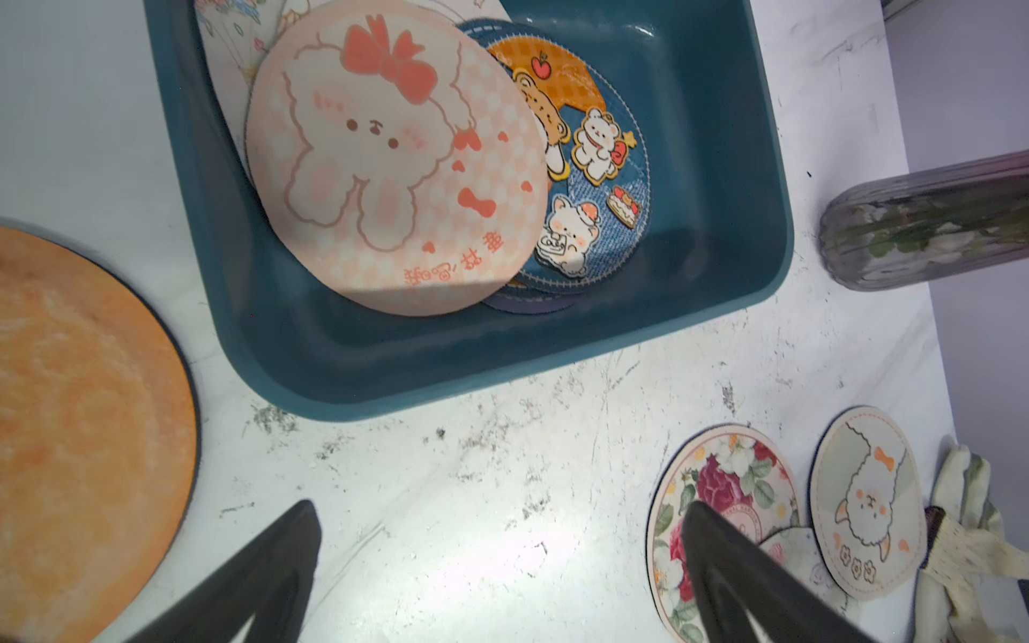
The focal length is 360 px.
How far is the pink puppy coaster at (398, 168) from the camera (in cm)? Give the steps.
Physical size ≈ 17.3 cm
Opposite edges: (287, 246), (502, 69)
Size in pixels = √((502 − 287)² + (246 − 69)²) = 278 px
Depth = focal length × physical size / size in pixels = 360 × 17.3 / 278 = 22.4 cm
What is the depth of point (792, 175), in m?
0.370
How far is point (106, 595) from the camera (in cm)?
17.8
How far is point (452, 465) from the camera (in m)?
0.243
